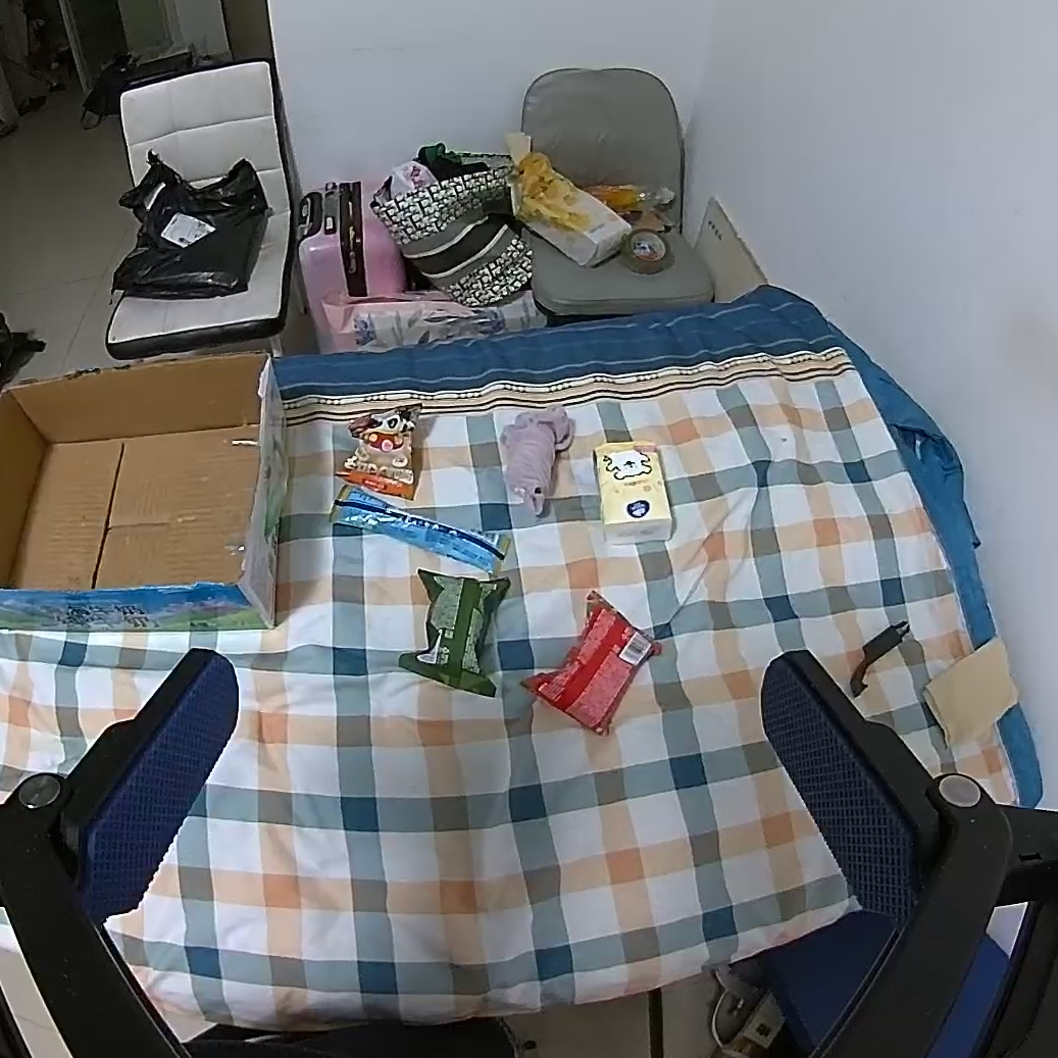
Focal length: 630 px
Which side of the cardboard box located at (117, 496) is the purple soft toy on in the image, left or right?
a. left
b. right
b. right
In the photo, is the cardboard box located at (117, 496) right or left of the yellow tissue pack?
a. right
b. left
b. left
Suppose the fingers open to 10cm. Is the yellow tissue pack too wide to slip between them?
a. Yes
b. No
b. No
